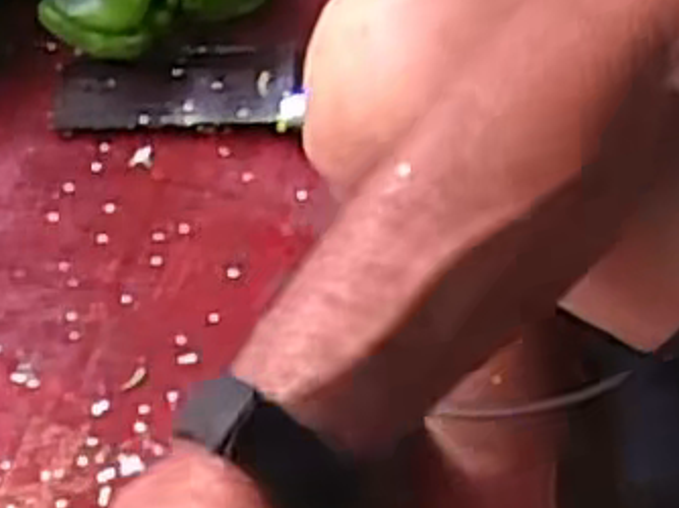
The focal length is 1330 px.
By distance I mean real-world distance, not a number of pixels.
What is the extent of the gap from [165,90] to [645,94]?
0.375 metres

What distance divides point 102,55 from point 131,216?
10.5 centimetres

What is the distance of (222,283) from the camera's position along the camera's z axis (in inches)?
26.07

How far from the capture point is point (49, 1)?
2.384 ft

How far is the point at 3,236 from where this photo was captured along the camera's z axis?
67.1 centimetres

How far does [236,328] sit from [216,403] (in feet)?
0.149

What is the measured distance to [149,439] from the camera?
601 mm

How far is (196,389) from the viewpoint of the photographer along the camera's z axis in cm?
62.2

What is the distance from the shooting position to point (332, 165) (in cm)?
53.2

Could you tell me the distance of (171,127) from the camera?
27.87 inches

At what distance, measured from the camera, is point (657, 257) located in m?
0.517

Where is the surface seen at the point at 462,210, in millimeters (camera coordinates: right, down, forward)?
(35, -13, 390)

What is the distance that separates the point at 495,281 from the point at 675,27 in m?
0.088

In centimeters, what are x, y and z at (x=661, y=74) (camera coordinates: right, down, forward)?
(9.3, -5.2, 40.2)

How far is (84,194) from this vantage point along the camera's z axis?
27.21 inches

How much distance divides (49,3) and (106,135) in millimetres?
89

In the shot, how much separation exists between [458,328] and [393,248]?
0.032 meters

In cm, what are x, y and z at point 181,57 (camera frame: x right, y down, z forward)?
(-8.8, -11.0, 74.1)
